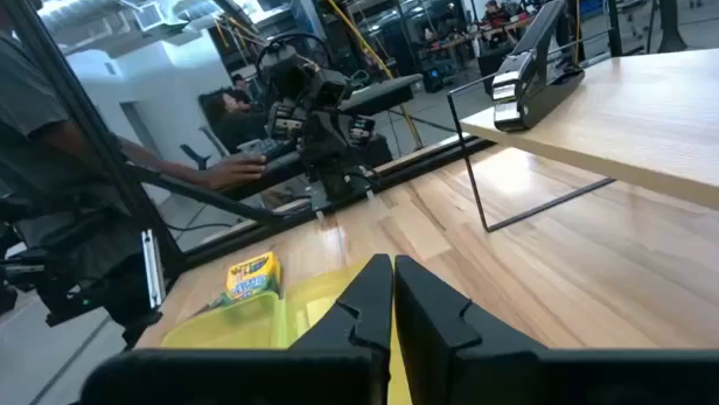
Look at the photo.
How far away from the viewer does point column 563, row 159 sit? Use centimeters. The depth is 26.2 cm.
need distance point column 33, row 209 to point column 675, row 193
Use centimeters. roughly 98.8 cm
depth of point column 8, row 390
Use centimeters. Somewhere near 232.0 cm.
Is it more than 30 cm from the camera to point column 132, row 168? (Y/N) Y
